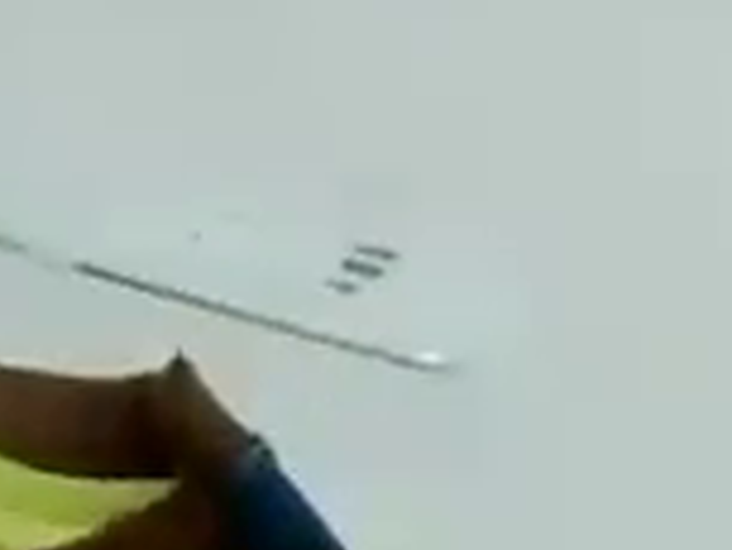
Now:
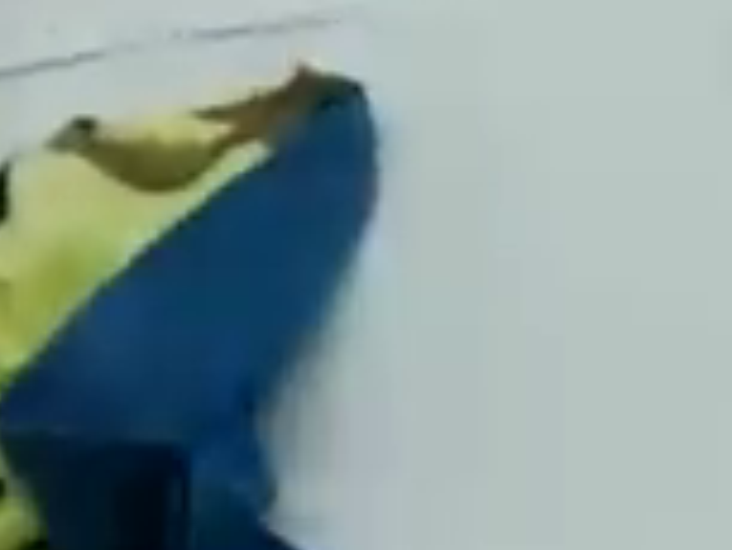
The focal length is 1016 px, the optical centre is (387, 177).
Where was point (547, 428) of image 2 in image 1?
out of view
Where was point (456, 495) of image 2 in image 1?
out of view
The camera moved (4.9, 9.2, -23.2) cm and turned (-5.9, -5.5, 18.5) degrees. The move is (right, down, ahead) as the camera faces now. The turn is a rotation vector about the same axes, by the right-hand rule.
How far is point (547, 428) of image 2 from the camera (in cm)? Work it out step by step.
Match in image 1: out of view, so can't triangulate
Estimated depth ≈ 26.3 cm
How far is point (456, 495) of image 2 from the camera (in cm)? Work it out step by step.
Match in image 1: out of view, so can't triangulate
Estimated depth ≈ 25.5 cm
